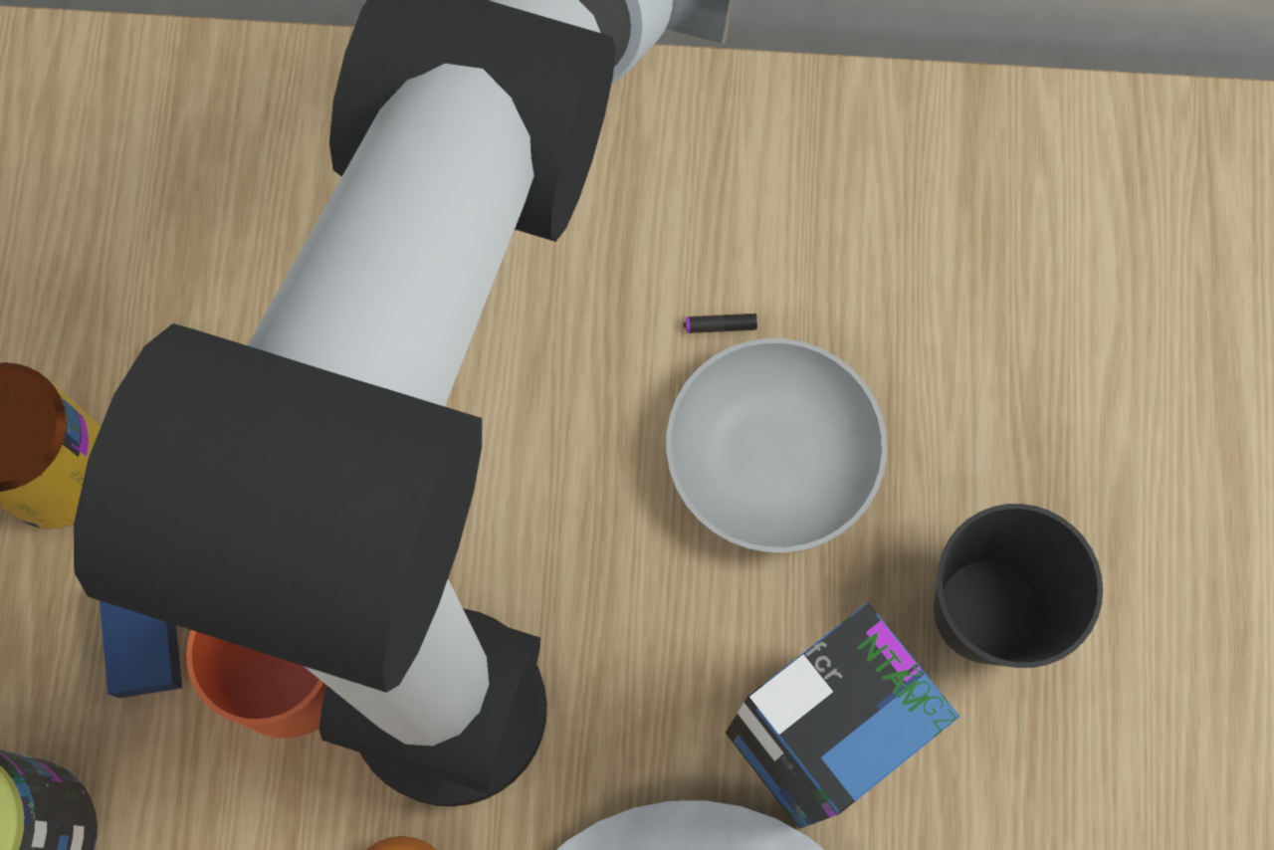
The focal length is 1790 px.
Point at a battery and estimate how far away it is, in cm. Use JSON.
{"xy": [721, 322], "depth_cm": 110.7}
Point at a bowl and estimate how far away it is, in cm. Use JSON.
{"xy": [776, 445], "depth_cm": 109.4}
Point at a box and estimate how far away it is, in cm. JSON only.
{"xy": [839, 719], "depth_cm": 85.7}
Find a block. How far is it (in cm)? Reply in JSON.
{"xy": [138, 653], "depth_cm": 103.9}
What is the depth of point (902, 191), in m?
1.141
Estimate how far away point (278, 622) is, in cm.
49.8
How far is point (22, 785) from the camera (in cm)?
92.6
